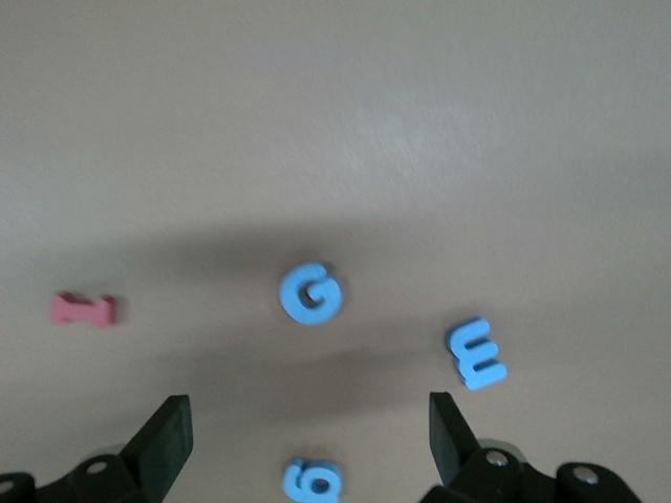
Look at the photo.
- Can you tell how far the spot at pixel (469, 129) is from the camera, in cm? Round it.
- 21 centimetres.
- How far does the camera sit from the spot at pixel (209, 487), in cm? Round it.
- 24 centimetres.
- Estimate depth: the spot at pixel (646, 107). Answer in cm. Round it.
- 21 centimetres.
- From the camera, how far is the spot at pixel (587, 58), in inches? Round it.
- 8 inches.
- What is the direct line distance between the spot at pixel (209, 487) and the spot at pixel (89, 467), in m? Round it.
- 0.16 metres.
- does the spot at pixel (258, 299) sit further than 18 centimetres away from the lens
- Yes.
